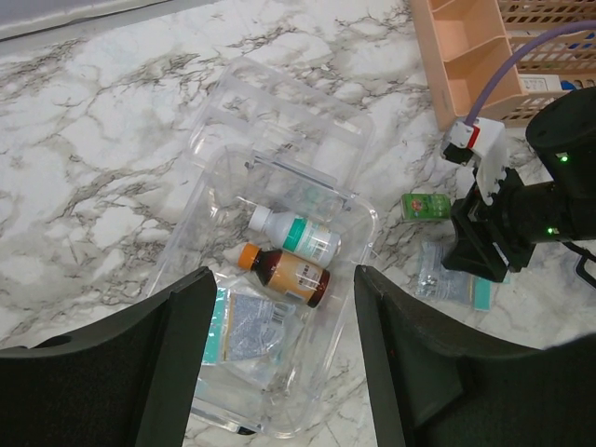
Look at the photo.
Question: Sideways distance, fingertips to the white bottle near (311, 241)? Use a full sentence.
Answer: The TCP must translate sideways to align with the white bottle near (311, 241), by 2.0 centimetres to the right.

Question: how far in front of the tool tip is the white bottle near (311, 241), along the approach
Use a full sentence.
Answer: Depth-wise, along the approach, the white bottle near (311, 241) lies in front of the fingers by 16.3 centimetres.

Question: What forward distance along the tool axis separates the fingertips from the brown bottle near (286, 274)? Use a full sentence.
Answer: The forward distance from the fingertips along the approach axis to the brown bottle near (286, 274) is 13.0 centimetres.

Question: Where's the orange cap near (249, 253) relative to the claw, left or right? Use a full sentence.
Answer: In the photo, the orange cap near (249, 253) is found to the left of the gripper.

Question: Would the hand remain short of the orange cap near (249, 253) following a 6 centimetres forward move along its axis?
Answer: yes

